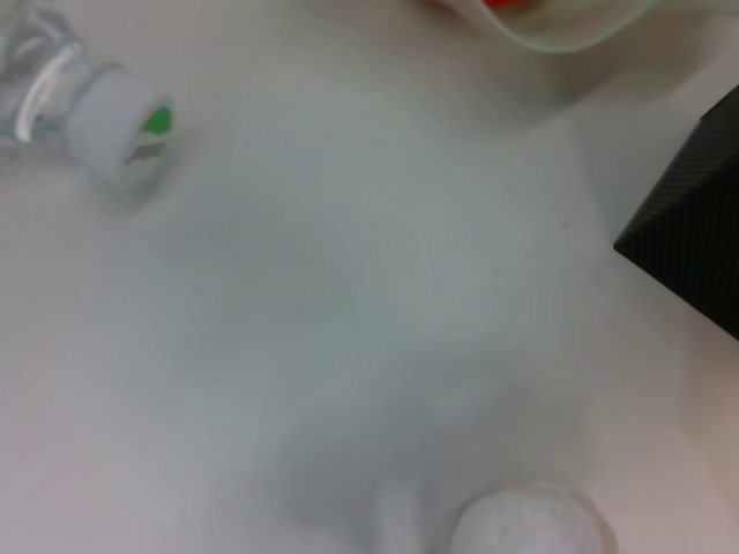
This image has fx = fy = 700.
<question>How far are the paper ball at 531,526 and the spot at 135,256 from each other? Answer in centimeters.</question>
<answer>~15.9 cm.</answer>
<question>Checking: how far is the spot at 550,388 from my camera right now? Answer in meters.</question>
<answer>~0.242 m.</answer>
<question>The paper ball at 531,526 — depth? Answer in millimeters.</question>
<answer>~228 mm.</answer>
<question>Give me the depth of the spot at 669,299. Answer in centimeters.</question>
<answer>~25.7 cm.</answer>
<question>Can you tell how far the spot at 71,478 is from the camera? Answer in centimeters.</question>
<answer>~21.6 cm.</answer>
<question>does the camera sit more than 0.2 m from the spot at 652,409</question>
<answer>Yes.</answer>
